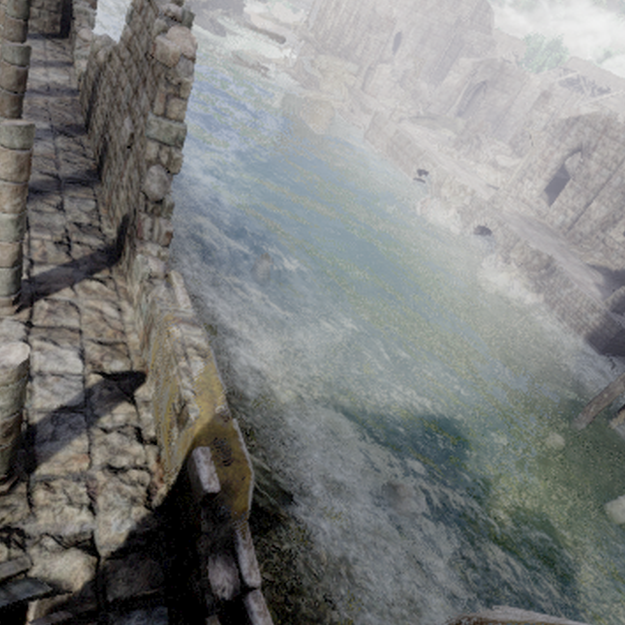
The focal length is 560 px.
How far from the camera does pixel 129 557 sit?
22.2 ft

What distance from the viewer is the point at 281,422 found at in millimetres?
14537

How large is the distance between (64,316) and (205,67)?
41383 millimetres

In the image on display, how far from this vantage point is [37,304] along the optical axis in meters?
9.65

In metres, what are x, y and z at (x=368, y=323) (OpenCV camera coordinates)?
(1.96, 0.48, 22.23)

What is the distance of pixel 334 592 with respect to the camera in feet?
35.8

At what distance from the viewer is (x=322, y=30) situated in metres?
75.2

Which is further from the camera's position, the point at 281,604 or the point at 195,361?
the point at 281,604

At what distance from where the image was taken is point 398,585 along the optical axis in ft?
39.8

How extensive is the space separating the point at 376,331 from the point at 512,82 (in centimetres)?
4623

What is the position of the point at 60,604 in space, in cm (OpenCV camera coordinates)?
(-284, 330, 589)

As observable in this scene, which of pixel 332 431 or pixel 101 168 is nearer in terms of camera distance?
pixel 101 168

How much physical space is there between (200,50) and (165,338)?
4856 centimetres

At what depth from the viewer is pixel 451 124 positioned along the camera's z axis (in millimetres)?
55267

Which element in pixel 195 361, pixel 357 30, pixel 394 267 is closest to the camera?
pixel 195 361

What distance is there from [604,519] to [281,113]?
108 feet

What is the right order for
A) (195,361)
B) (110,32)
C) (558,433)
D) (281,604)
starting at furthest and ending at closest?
1. (110,32)
2. (558,433)
3. (281,604)
4. (195,361)

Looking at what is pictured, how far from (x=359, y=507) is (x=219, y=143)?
24.3 meters

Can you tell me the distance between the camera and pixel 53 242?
11.3 meters

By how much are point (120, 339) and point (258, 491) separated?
4.08 metres

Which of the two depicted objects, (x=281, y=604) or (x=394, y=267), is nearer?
(x=281, y=604)

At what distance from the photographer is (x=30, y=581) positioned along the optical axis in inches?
233

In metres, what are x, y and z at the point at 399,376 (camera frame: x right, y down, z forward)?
(2.84, 2.25, 20.00)
